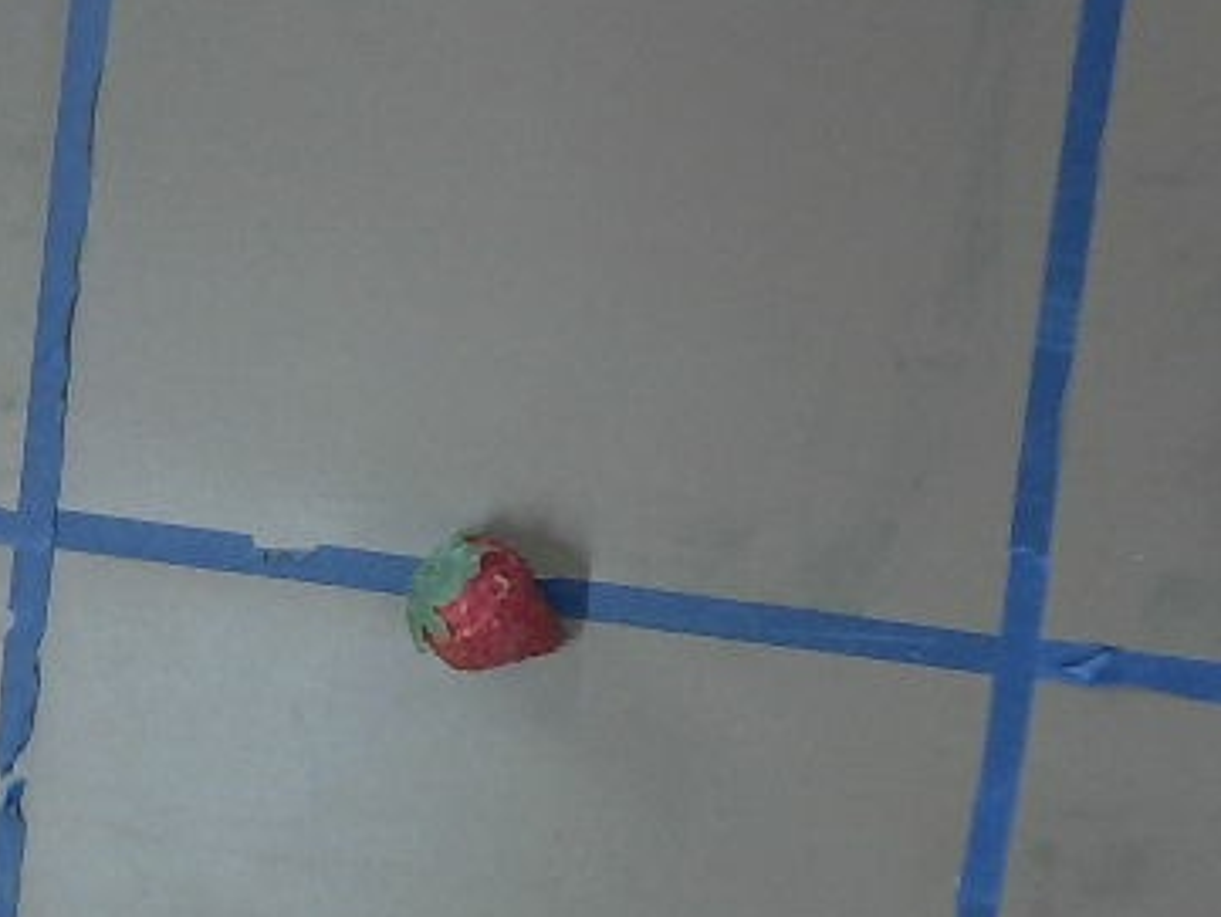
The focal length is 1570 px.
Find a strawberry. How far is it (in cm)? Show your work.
Location: (478, 607)
Edge pixels: (462, 535), (495, 666)
Apparent size = √((495 - 462)² + (666 - 535)²) = 135 px
Physical size ≈ 3.2 cm
Distance = focal length · physical size / apparent size = 1570 · 3.2 / 135 = 37.2 cm
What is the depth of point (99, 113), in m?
0.38
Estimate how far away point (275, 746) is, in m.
0.39
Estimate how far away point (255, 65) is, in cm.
37.8
